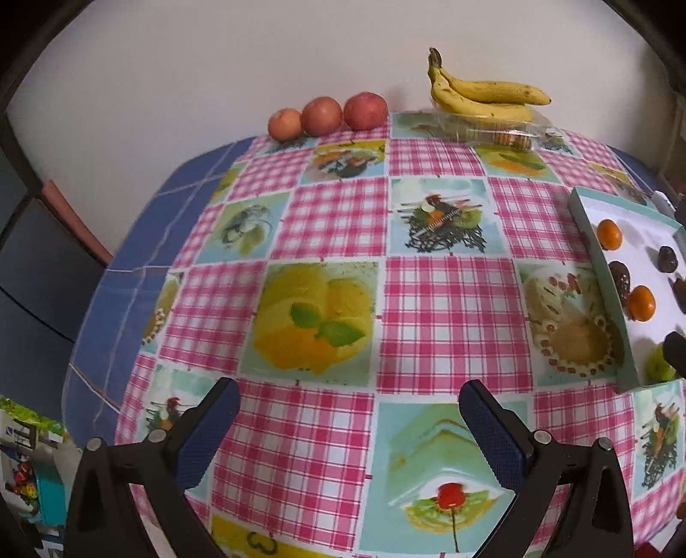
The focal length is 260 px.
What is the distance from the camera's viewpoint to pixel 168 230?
0.369 meters

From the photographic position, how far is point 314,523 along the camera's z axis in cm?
13.7

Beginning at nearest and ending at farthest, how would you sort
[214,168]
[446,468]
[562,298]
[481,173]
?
[446,468] → [562,298] → [481,173] → [214,168]

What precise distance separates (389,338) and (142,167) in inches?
34.98

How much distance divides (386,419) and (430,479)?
0.055 m

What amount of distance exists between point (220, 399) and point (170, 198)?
552 mm

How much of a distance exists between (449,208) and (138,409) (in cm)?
41.3

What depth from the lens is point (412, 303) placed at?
0.213 meters

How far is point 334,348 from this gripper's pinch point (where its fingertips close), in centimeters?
7.7

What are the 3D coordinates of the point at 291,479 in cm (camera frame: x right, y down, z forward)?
(-4.1, 13.0, 15.8)

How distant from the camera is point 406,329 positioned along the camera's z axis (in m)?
0.203

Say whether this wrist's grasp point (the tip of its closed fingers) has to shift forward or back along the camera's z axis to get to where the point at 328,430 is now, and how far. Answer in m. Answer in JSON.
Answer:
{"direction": "forward", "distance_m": 0.044}

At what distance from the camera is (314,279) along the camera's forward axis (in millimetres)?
245

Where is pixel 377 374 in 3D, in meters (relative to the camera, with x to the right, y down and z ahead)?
(0.023, 0.054, 0.189)

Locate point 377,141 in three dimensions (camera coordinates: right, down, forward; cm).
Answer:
(4.7, -24.9, 35.5)

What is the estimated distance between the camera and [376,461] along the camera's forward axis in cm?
15.7

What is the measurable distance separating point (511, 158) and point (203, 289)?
1.445ft

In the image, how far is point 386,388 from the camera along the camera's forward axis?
0.599 ft

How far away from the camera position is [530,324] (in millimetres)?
179

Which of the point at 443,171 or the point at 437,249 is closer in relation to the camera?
the point at 437,249

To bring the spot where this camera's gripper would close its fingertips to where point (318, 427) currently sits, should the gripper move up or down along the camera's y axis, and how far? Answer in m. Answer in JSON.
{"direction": "down", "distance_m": 0.058}

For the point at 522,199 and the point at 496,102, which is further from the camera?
the point at 496,102

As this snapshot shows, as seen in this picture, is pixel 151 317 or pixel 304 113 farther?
pixel 304 113

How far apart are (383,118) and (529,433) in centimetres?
47.3

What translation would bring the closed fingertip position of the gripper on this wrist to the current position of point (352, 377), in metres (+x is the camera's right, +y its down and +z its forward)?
(0.005, 0.022, 0.062)

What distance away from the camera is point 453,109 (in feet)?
0.880

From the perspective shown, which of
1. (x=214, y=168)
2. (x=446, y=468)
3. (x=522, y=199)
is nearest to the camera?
(x=446, y=468)
